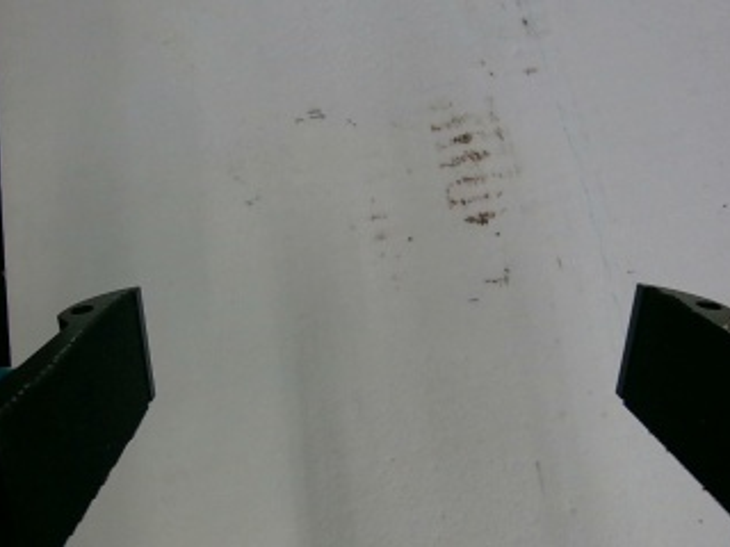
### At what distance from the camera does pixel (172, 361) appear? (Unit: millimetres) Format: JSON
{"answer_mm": 230}

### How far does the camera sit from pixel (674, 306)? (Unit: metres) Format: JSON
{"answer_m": 0.088}

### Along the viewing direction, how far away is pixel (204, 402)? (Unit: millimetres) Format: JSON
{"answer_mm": 229}

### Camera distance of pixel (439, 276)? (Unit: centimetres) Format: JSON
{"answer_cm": 25.7}

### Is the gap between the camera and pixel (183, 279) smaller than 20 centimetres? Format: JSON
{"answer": false}

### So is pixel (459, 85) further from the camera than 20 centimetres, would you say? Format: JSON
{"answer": true}

